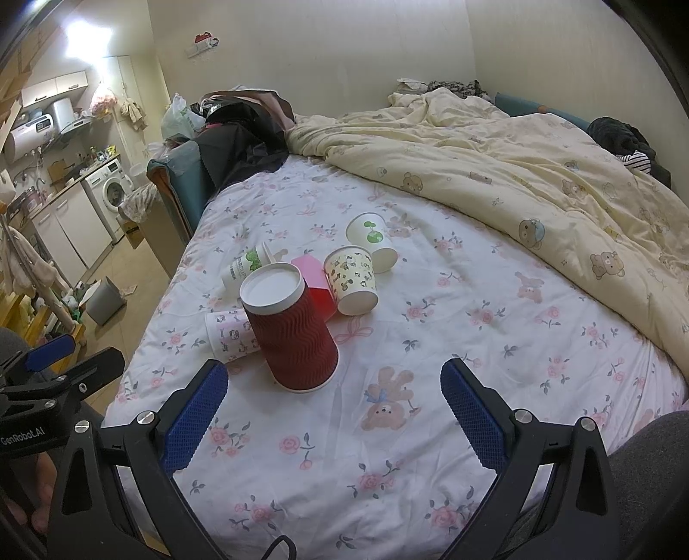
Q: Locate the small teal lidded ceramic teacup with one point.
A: The camera can't see the small teal lidded ceramic teacup from here.
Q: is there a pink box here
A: Yes
